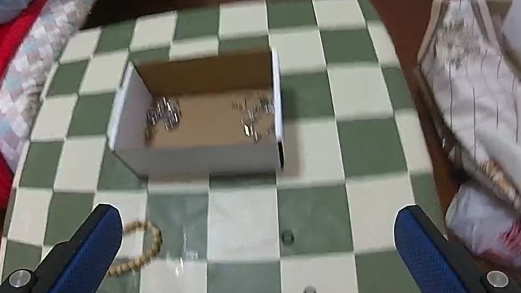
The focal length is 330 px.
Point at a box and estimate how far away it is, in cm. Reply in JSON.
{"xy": [148, 154], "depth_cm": 33.0}
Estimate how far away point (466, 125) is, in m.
0.630
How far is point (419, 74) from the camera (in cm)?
82.0
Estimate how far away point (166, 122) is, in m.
0.416
